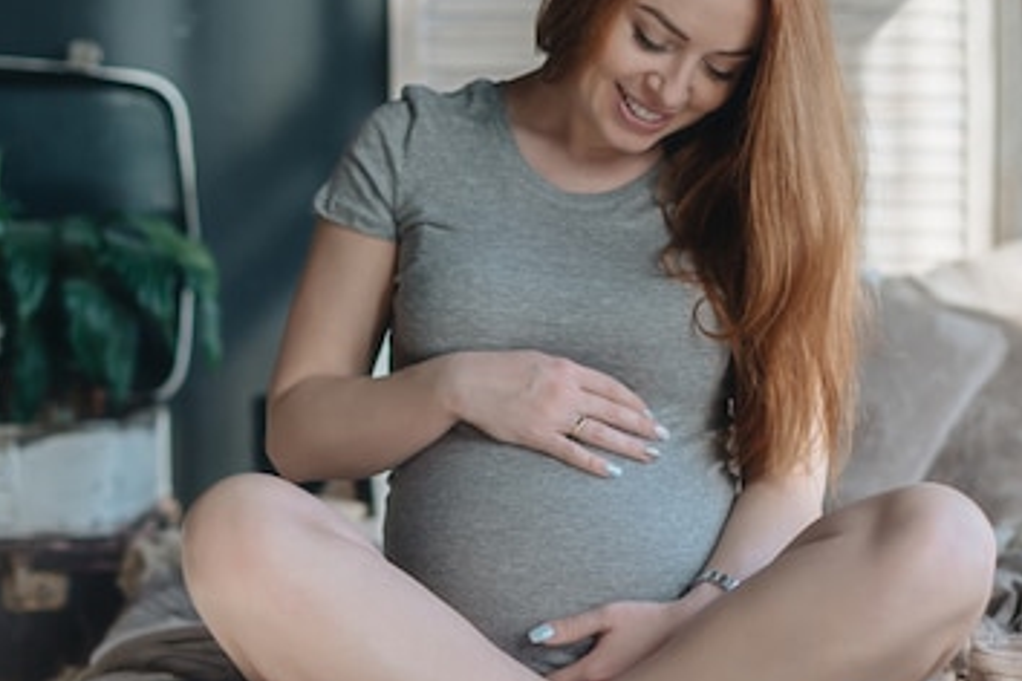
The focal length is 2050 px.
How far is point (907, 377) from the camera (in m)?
3.213
